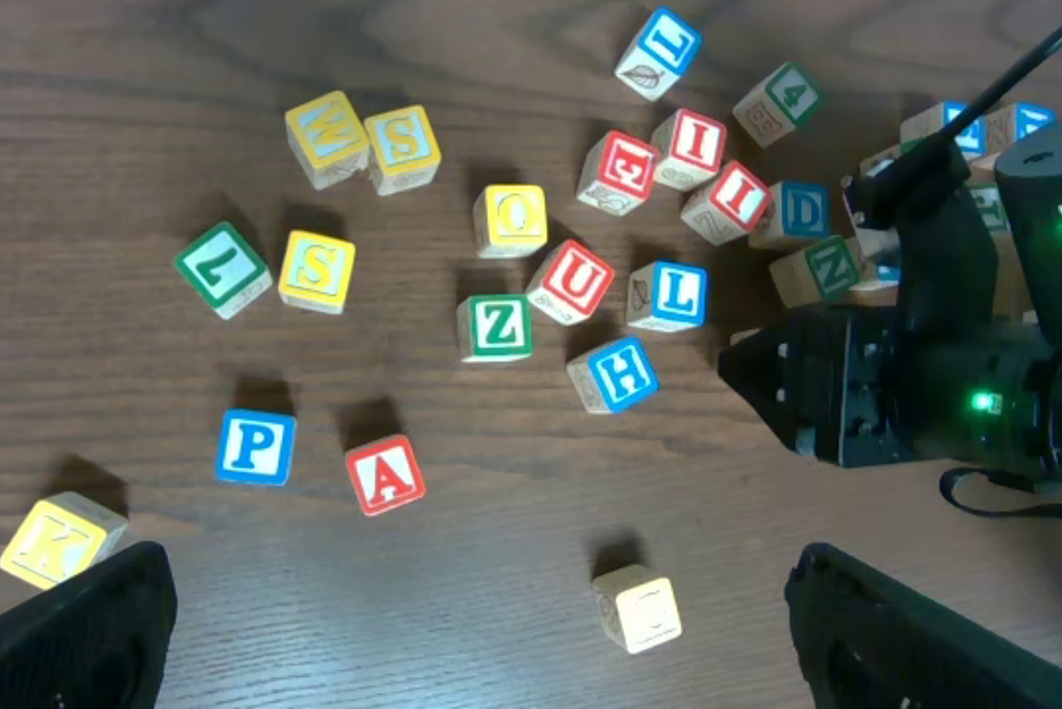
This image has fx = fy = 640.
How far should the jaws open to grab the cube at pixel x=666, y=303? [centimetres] About 4.0 cm.
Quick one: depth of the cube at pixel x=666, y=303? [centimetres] Close to 33.0 cm.
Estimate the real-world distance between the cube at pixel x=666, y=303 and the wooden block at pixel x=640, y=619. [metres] Looks like 0.157 m.
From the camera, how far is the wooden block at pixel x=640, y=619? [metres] Around 0.310 m.
